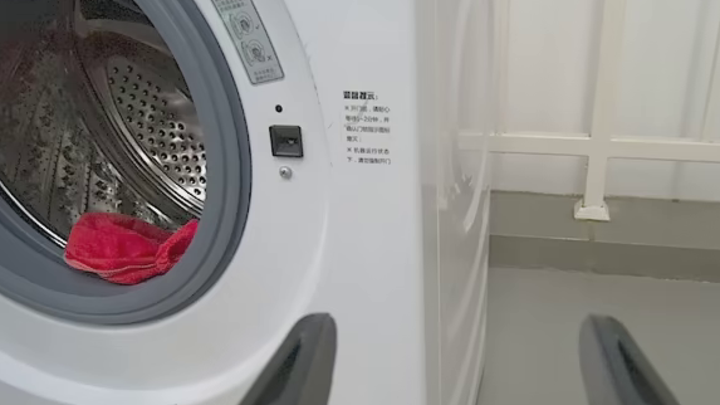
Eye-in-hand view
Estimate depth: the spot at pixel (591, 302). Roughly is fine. 114 cm.
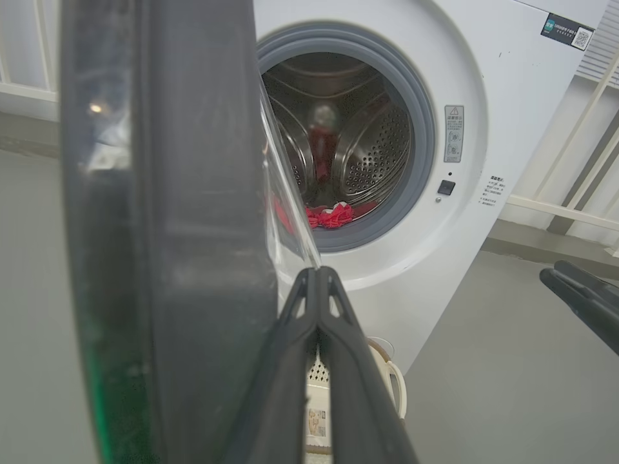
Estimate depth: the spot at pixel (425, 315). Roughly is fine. 61 cm.
